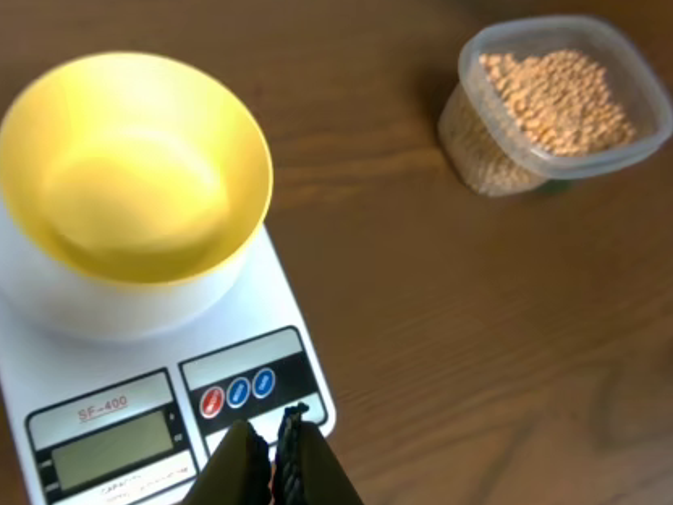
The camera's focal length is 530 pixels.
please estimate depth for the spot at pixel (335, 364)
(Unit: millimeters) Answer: 310 mm
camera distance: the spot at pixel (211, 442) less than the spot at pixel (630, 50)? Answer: yes
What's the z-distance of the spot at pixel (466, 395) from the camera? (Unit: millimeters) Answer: 336 mm
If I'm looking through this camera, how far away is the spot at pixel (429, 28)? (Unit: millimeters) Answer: 468 mm
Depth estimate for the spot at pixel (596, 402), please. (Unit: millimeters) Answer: 371 mm
